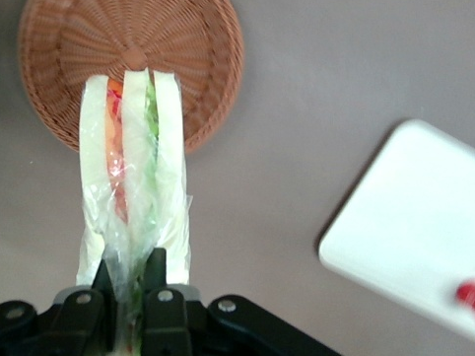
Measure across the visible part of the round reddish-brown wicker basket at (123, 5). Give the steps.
Real span ≈ 29.0 cm
Edges: (19, 42), (242, 46)
Span in the image = √((242 - 19)² + (46 - 42)²) = 223 px
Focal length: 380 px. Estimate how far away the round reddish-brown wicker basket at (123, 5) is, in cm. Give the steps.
Distance = focal length × real span / span in the image = 380 × 29.0 / 223 = 49.4 cm
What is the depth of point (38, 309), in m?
0.66
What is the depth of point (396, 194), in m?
0.60
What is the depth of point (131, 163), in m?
0.15
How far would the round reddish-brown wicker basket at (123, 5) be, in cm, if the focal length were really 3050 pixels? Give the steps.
Distance = focal length × real span / span in the image = 3050 × 29.0 / 223 = 396.6 cm
